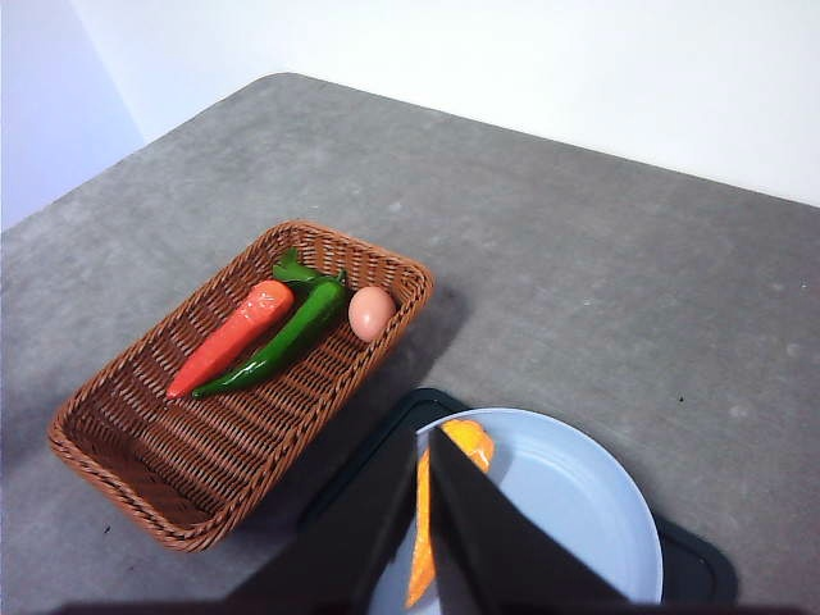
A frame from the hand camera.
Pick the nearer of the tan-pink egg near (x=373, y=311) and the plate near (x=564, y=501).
The plate.
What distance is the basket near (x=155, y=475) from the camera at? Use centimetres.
~46.0 cm.
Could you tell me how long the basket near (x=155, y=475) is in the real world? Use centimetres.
~29.5 cm.
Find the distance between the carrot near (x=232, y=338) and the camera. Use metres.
~0.517 m.
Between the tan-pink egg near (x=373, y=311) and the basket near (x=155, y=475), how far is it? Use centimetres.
~21.7 cm.
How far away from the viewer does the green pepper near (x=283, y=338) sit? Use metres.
~0.508 m.
